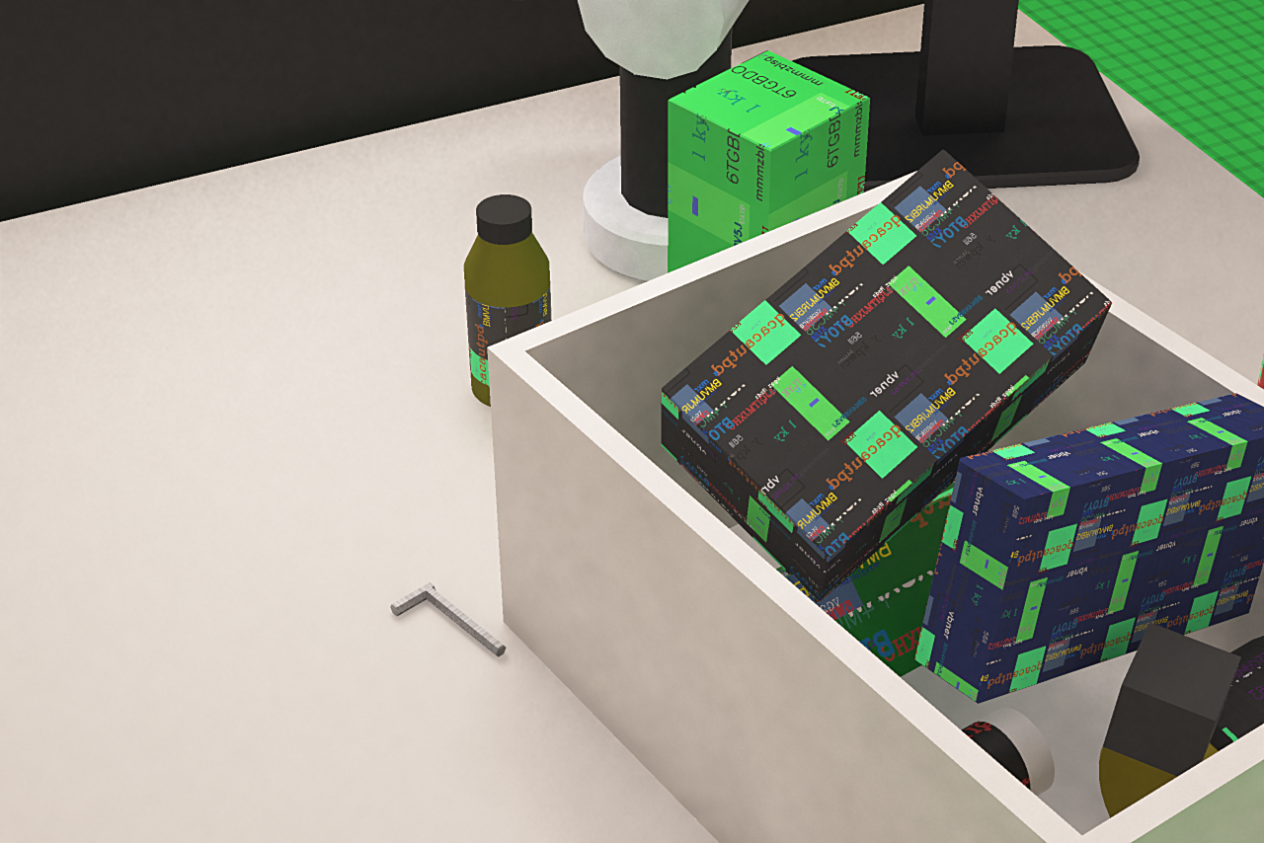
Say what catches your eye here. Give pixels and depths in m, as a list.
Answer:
- block [1170, 701]: 0.889 m
- box [1095, 545]: 0.893 m

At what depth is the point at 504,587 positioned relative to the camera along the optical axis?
1100 mm

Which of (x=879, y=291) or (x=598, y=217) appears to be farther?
(x=598, y=217)

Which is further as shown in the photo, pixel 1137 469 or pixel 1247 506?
pixel 1247 506

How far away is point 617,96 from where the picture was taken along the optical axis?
153.2 centimetres

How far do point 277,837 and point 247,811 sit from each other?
2.2cm

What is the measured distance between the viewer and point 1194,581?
3.125ft

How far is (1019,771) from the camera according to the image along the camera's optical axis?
0.986 metres

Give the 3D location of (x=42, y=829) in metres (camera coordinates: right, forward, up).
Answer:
(-0.267, 1.012, -0.185)

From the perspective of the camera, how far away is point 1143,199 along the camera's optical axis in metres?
1.422

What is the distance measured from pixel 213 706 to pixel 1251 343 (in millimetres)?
633

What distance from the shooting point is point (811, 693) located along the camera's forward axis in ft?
2.888

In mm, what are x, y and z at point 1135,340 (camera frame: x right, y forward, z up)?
(231, 1024, 37)

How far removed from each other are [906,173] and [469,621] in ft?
1.595

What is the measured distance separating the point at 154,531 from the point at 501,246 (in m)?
0.238

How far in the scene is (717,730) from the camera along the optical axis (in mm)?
962

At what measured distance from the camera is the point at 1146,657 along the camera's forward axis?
906mm
